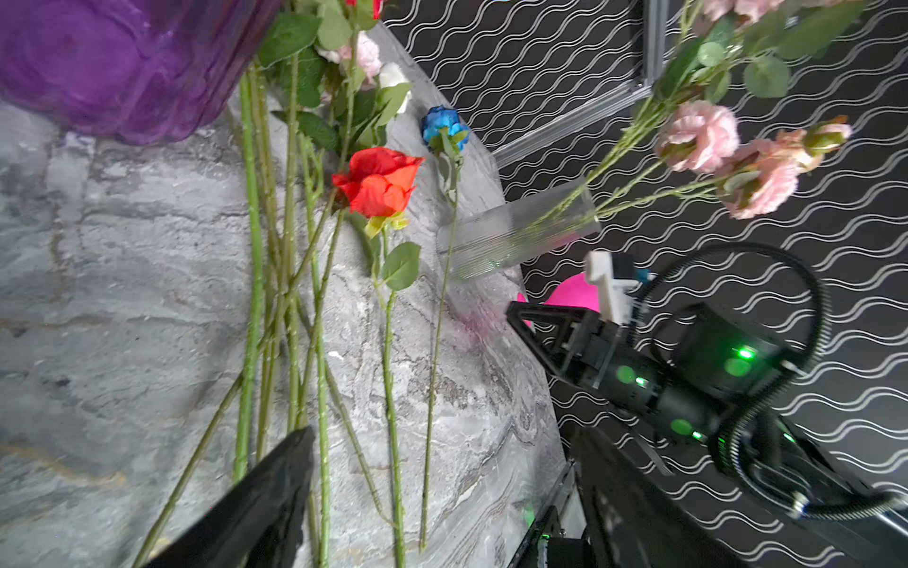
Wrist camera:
the vase at (537, 223) ahead of fingertips along the tool axis: 31.2 cm
the thin stem at (156, 531) side-to-side offset from the fingertips: Left 12.6 cm
planar gripper move to the red rose at (376, 186): Left 5.3 cm / up 2.7 cm
approach-axis distance from the gripper tips to the thin stem at (156, 531): 1.5 cm
